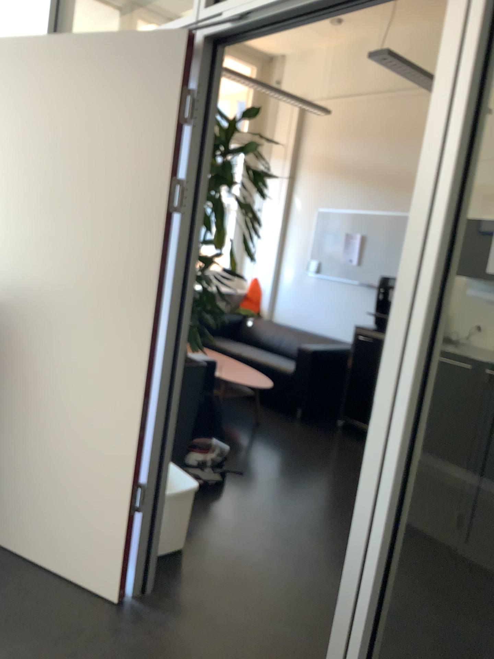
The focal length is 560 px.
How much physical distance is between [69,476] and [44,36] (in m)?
1.71

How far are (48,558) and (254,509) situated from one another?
1170mm

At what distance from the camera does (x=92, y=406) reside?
2123 millimetres

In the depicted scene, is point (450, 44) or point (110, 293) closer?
point (450, 44)

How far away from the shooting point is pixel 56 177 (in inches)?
83.9

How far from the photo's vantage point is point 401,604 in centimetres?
241

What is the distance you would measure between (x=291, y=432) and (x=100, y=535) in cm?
248

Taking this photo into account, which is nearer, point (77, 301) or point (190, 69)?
point (190, 69)

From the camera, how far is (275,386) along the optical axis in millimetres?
4828

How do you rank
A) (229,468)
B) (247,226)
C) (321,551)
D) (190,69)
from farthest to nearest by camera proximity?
(229,468) → (247,226) → (321,551) → (190,69)

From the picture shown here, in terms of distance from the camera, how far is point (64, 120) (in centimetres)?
210

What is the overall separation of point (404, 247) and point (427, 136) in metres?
0.25

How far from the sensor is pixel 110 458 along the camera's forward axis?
6.90 ft

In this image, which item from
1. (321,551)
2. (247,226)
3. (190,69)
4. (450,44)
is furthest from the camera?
(247,226)

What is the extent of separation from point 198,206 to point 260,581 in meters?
1.60

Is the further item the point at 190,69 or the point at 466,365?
the point at 466,365

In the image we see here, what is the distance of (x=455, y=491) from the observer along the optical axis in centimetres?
332

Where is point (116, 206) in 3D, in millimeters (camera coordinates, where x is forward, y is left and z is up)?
(2020, 480, 441)

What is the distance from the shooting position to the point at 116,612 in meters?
2.08

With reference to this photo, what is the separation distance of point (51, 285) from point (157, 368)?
55cm

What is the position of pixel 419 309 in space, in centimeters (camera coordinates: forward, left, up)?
(125, -38, 4)

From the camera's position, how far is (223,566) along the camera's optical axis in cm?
248

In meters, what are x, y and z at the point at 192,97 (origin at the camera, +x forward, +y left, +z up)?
(1.91, 0.19, 0.79)
